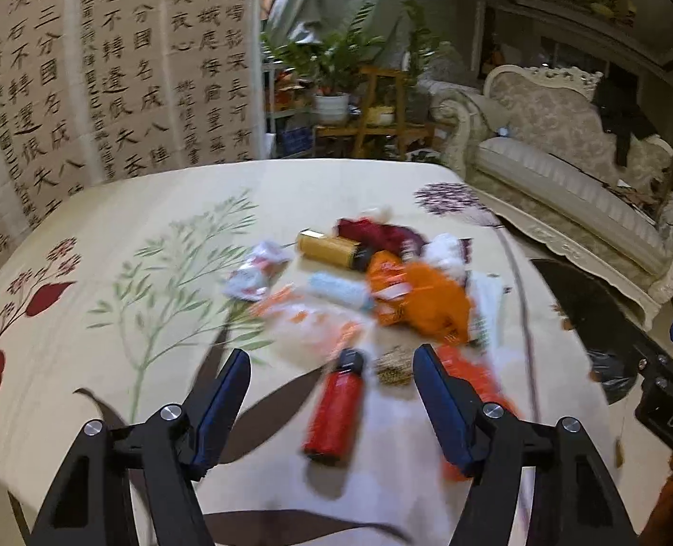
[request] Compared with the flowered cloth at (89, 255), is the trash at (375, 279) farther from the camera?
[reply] no
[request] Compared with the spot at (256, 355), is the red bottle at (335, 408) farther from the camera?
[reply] no
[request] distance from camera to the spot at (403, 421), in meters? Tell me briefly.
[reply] The z-distance from the camera to the spot at (403, 421) is 0.155 m.
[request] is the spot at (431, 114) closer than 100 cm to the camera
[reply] no
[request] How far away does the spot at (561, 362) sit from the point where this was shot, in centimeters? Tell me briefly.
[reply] Seen from the camera, the spot at (561, 362) lies at a depth of 17.7 cm.
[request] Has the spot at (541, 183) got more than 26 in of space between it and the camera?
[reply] yes
